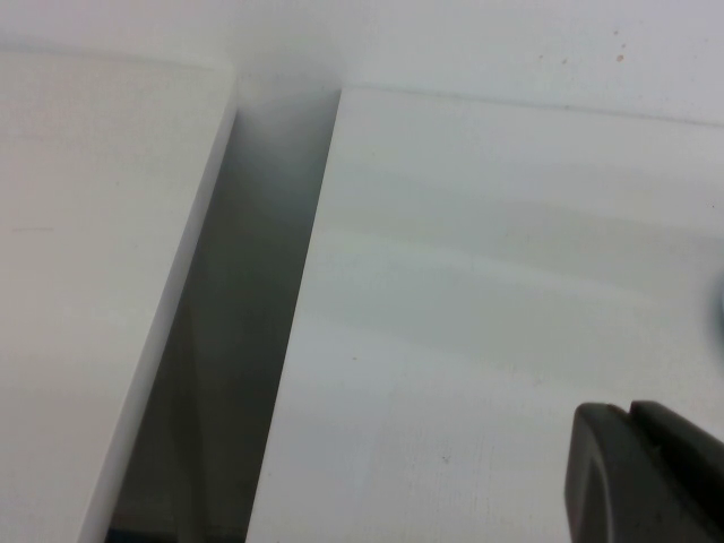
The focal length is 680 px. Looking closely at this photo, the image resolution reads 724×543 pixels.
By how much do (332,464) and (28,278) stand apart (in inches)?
7.64

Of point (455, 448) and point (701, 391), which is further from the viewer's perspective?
point (701, 391)

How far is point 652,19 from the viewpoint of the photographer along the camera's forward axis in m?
0.52

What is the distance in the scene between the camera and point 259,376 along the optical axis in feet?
2.60

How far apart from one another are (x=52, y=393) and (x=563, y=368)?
240mm

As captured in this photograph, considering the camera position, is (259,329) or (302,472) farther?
(259,329)

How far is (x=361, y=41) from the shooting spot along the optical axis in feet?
1.79

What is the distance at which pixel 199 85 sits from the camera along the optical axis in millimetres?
546

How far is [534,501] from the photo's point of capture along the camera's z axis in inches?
11.06

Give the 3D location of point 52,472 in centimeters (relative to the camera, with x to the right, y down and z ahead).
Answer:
(-12.3, 7.7, 27.7)

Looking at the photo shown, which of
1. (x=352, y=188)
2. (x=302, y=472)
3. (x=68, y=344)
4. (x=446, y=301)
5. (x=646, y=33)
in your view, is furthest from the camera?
(x=646, y=33)

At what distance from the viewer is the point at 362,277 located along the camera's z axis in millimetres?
382

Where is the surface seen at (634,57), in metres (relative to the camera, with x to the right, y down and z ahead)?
(0.217, -0.176, 0.543)

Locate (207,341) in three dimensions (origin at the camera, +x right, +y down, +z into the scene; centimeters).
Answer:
(-16.8, 6.8, 76.4)

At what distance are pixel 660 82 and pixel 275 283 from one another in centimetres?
39.7

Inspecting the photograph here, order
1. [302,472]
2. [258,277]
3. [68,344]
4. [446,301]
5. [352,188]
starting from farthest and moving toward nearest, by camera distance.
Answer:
[258,277], [352,188], [446,301], [68,344], [302,472]

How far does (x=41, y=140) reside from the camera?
0.46m

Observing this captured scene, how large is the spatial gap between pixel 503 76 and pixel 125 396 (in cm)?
39.9

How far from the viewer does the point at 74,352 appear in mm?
325

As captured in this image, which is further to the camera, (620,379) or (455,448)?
(620,379)

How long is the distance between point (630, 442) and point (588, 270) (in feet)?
1.07

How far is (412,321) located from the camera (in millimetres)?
358

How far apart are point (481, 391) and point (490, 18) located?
1.083 ft
